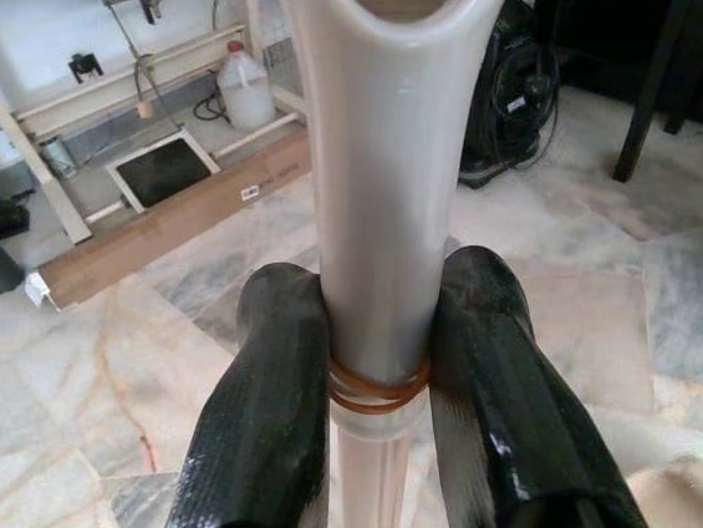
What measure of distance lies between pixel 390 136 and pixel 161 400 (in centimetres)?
100.7

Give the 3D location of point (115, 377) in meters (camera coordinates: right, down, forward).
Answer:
(-0.475, 0.229, 1.005)

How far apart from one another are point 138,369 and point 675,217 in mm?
1189

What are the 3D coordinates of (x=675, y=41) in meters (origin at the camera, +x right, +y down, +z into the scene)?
(0.613, -0.421, 0.970)

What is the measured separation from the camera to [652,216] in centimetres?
113.6

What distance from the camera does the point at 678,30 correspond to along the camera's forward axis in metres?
0.95

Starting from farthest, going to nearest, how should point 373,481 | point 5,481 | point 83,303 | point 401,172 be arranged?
point 83,303, point 5,481, point 373,481, point 401,172

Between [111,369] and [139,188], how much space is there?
1.635 feet

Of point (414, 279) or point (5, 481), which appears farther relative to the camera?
point (5, 481)

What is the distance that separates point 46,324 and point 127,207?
13.75 inches

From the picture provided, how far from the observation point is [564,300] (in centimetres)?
101.2

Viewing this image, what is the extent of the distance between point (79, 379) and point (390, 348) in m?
1.10

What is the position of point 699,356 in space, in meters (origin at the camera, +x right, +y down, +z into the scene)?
(0.617, 0.164, 0.909)

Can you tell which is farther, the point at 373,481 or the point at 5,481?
the point at 5,481

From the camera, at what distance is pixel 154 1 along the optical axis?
1050mm

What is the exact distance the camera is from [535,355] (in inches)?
3.06

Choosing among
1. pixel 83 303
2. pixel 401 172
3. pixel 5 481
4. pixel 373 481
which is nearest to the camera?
pixel 401 172

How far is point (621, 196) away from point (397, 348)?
127.2cm

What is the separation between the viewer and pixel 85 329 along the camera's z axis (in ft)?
3.61

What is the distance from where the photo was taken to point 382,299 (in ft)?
0.26

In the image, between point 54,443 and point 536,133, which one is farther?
point 536,133

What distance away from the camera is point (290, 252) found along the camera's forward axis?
1186mm

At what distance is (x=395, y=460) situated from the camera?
128 mm
